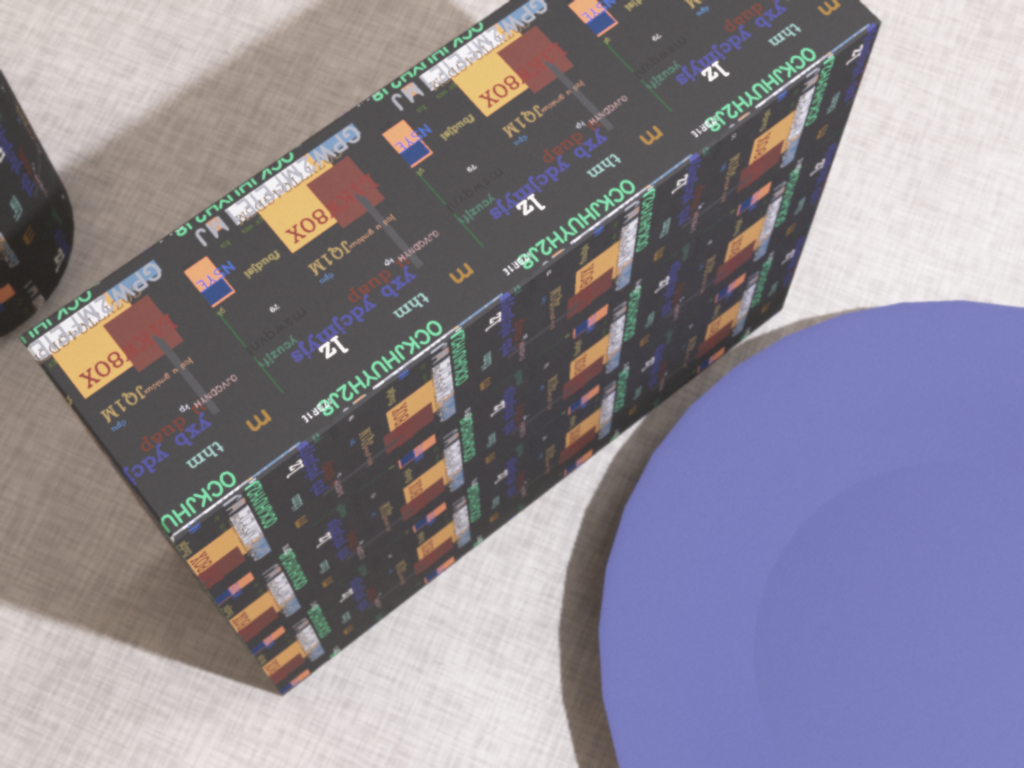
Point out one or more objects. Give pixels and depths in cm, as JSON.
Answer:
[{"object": "box", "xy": [455, 297], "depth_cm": 36.5}]

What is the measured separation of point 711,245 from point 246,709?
0.20 meters

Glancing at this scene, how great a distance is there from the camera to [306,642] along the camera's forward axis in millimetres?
471

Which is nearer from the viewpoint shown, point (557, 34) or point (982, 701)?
point (557, 34)

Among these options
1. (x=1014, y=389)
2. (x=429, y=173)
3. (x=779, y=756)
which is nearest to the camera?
(x=429, y=173)

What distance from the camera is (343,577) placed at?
0.45 metres

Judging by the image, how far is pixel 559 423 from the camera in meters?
0.47

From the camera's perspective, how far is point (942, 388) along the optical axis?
0.52m

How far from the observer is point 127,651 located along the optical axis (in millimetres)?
505

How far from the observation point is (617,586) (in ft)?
1.60

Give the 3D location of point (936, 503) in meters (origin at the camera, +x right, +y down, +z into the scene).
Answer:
(0.131, 0.037, 0.516)

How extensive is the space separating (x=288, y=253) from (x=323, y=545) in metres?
0.08

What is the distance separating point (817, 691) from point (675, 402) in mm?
101

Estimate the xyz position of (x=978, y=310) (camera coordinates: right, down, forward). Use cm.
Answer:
(14.4, -2.3, 51.8)

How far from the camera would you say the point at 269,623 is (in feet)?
1.42

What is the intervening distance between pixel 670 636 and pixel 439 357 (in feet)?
0.53

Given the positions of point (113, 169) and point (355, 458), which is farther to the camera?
point (113, 169)

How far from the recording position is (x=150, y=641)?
506 mm
